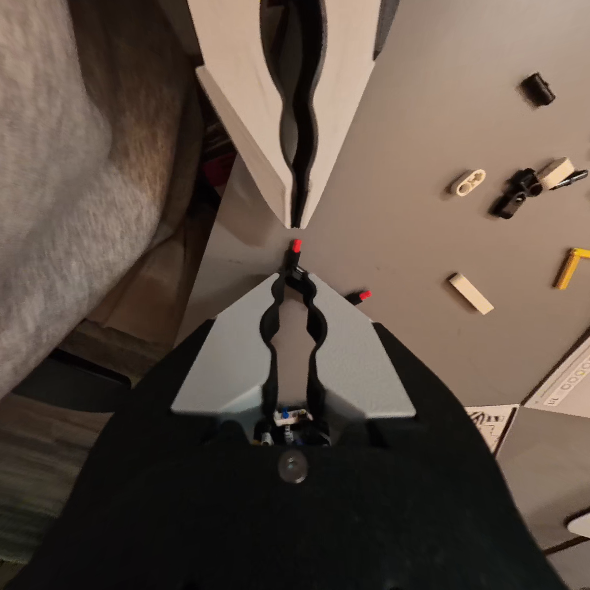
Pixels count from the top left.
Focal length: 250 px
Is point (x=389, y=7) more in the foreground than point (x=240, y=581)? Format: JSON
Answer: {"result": false}
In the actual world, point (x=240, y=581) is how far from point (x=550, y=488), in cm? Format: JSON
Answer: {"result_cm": 43.2}
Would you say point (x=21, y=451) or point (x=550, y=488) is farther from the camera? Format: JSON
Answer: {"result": "point (x=21, y=451)"}
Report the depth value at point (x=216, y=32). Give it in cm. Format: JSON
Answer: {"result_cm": 6.8}
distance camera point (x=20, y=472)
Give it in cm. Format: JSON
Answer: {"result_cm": 174.1}
